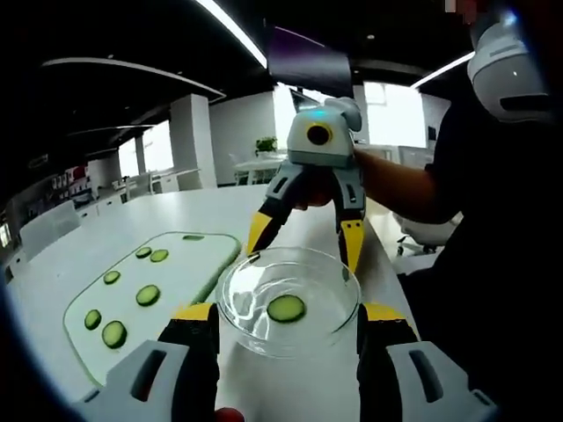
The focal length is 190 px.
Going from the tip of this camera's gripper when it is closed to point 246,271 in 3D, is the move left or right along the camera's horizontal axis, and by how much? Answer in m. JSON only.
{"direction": "left", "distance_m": 0.033}

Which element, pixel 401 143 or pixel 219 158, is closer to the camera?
pixel 401 143

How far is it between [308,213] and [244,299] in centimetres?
26.9

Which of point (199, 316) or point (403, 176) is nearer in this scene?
point (199, 316)

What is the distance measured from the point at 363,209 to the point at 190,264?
22.2cm

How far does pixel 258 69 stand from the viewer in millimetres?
3127

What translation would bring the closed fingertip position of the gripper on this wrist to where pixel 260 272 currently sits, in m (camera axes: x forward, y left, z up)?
(0.035, 0.021, -0.002)

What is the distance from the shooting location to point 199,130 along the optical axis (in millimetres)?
3771

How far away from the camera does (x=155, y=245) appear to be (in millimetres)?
269

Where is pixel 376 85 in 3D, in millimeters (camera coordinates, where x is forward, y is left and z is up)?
(3526, -2261, 3295)

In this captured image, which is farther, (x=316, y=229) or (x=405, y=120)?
(x=405, y=120)

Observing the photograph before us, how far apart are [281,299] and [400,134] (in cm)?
513.3

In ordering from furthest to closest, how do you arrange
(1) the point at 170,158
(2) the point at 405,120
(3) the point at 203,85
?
(1) the point at 170,158 → (2) the point at 405,120 → (3) the point at 203,85

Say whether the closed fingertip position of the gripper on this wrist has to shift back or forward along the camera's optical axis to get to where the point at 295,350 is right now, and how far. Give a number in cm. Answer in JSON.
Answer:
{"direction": "back", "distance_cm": 2.1}

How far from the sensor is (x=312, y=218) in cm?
35.3

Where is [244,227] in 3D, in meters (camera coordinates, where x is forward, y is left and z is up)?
(0.339, 0.079, -0.024)

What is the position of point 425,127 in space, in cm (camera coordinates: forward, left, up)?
(354.8, -366.3, 230.3)

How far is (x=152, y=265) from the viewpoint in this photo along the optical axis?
0.210 m

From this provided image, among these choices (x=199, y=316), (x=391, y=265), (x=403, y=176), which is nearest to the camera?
(x=199, y=316)

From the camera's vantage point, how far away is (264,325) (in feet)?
0.398

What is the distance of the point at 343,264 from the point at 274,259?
6.3 cm

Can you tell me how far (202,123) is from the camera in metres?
3.850

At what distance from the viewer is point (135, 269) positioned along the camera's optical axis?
19.8 centimetres

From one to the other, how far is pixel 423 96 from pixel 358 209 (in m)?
5.678

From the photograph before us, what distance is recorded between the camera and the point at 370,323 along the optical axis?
0.077 metres

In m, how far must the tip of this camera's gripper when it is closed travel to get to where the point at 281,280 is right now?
0.035

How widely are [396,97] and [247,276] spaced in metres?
5.353
